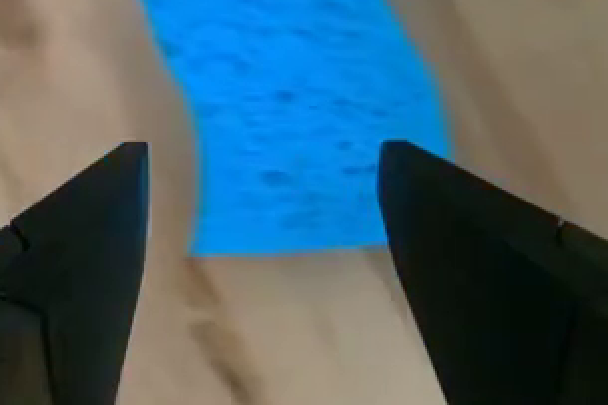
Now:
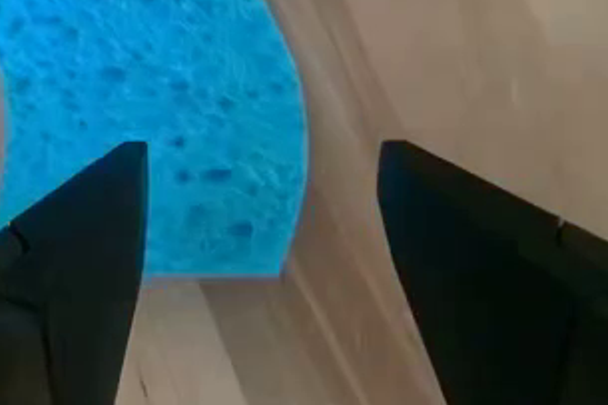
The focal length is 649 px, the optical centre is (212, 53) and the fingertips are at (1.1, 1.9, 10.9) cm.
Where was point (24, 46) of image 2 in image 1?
[207, 79]
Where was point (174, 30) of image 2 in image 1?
[327, 57]
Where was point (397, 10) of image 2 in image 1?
[509, 19]
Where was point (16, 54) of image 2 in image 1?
[202, 86]
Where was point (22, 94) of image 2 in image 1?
[211, 118]
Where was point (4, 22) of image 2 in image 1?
[188, 61]
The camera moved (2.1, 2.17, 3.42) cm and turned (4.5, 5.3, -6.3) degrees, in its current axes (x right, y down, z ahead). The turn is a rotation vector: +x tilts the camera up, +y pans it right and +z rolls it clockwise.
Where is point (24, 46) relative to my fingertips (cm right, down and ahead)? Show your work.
Match in image 1: (207, 79)
Lens distortion: small
With the camera's turn undone = (207, 79) rotated by (-4.5, -5.3, 6.3) degrees = (141, 126)
Disparity in x = 141 - 24 = 117 px
Pixels from centre = 141 - 212 = -71 px
Depth = (focal length · move right - pixels from centre · move ahead) / disparity = (649 · 2.1 - (-71) · 3.42) / 117 = (1362.9 - (-242.82)) / 117 = 1605.72 / 117 = 13.7 cm
Right of the camera = (x - centre x) · depth / focal length = (24 - 212) · 13.7 / 649 = -4.0 cm
Down from the camera = (y - centre y) · depth / focal length = (46 - 53) · 13.7 / 649 = -0.1 cm
From the fingertips = (right, down, depth) - fingertips = (-4.0, -0.1, 13.7) - (1.1, 1.9, 10.9) = (-5.1, -2.0, 2.8) cm
Would the fingertips close on that exact spot? no
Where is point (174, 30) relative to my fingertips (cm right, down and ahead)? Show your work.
Match in image 1: (327, 57)
Lens distortion: small
With the camera's turn undone = (327, 57) rotated by (-4.5, -5.3, 6.3) degrees = (262, 117)
Disparity in x = 262 - 174 = 88 px
Pixels from centre = 262 - 212 = 50 px
Depth = (focal length · move right - pixels from centre · move ahead) / disparity = (649 · 2.1 - 50 · 3.42) / 88 = (1362.9 - 171) / 88 = 1191.9 / 88 = 13.5 cm
Right of the camera = (x - centre x) · depth / focal length = (174 - 212) · 13.5 / 649 = -0.8 cm
Down from the camera = (y - centre y) · depth / focal length = (30 - 53) · 13.5 / 649 = -0.5 cm
From the fingertips = (right, down, depth) - fingertips = (-0.8, -0.5, 13.5) - (1.1, 1.9, 10.9) = (-1.9, -2.4, 2.6) cm
Would the fingertips close on that exact spot? no
